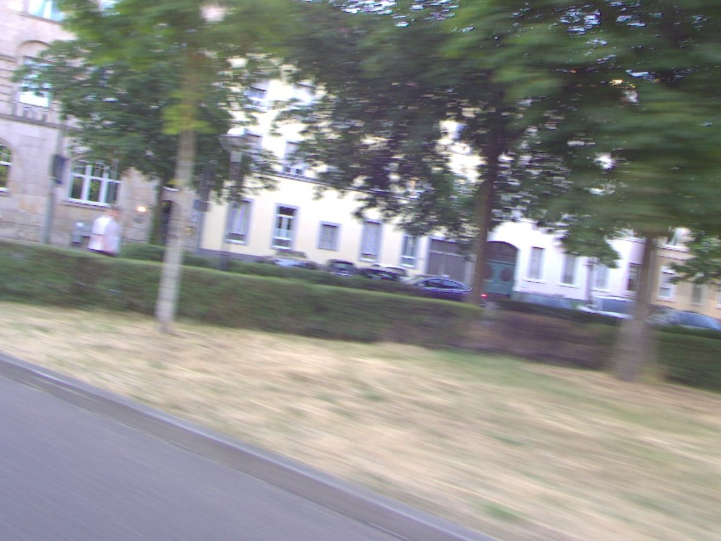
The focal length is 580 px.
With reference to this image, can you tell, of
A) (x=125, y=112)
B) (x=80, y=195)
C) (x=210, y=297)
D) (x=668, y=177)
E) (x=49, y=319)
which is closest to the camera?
(x=668, y=177)

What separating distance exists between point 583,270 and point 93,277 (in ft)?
110

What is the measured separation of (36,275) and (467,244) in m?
23.4

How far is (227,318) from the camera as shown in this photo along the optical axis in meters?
8.58

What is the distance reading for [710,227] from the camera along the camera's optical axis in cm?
726

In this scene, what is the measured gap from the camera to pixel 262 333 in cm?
846

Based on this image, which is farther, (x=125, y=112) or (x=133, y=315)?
(x=125, y=112)

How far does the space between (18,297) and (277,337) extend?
3869 millimetres

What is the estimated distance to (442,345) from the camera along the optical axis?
9.03m

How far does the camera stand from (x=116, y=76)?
14.7 meters

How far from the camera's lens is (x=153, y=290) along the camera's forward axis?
8539mm

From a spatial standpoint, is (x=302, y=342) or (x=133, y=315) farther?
(x=133, y=315)

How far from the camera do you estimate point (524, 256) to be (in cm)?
3549

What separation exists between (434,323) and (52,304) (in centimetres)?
556

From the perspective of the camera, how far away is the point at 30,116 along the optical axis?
28506 mm

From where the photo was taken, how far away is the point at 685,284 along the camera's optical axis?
3871cm

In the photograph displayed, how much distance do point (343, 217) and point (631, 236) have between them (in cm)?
2647

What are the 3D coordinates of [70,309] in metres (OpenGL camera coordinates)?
(-4.12, -0.54, -8.61)

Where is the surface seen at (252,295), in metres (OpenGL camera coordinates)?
(-1.56, -0.34, -8.57)

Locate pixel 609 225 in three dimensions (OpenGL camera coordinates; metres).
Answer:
(3.20, 0.55, -7.15)

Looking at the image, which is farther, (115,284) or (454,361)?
(115,284)

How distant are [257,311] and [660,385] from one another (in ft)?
18.7

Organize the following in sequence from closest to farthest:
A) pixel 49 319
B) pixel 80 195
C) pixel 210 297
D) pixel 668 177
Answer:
1. pixel 668 177
2. pixel 49 319
3. pixel 210 297
4. pixel 80 195
